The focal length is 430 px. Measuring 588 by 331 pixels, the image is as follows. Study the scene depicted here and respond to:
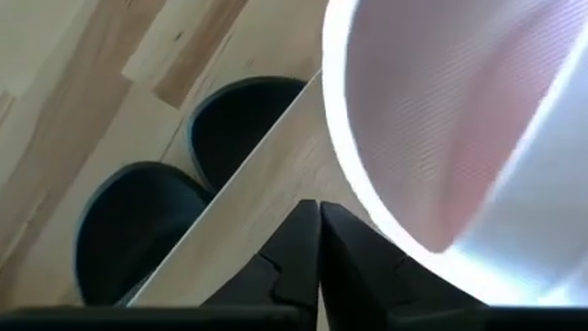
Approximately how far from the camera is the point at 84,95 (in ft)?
0.892

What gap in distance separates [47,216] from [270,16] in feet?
0.641

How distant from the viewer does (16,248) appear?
0.898 feet

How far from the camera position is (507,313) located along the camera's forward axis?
3.7 centimetres

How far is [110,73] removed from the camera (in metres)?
0.272

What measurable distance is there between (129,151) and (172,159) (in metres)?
0.029

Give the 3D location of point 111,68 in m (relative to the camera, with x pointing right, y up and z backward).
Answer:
(-0.118, 0.063, -0.272)

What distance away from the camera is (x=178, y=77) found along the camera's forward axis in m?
0.276

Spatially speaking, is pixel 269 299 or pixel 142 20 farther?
pixel 142 20

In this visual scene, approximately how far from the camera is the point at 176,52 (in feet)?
0.903

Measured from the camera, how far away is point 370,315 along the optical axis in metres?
0.067

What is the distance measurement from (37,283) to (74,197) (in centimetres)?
6.1

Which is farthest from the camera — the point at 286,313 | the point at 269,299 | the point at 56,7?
the point at 56,7

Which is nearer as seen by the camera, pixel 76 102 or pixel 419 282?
pixel 419 282

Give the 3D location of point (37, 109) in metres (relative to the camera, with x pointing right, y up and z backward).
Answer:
(-0.165, 0.036, -0.270)

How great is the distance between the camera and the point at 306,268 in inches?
2.75

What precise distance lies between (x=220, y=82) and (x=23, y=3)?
13.5cm

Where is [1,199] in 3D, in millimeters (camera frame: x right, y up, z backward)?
(-188, -22, -271)

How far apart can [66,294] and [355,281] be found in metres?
0.268

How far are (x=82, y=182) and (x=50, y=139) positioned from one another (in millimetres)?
34

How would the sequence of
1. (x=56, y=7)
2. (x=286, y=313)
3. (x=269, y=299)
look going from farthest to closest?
(x=56, y=7)
(x=269, y=299)
(x=286, y=313)

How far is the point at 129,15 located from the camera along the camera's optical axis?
0.890ft
